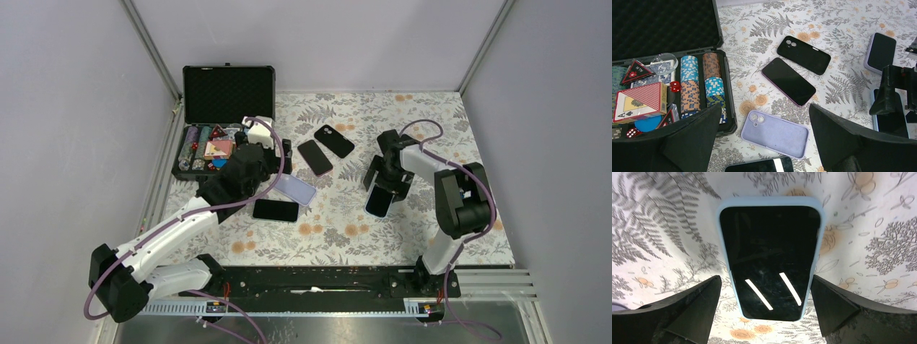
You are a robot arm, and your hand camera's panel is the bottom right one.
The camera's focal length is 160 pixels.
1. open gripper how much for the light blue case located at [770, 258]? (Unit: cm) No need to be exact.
8 centimetres, roughly.
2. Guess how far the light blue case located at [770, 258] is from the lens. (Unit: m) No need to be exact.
Estimated at 0.13 metres.
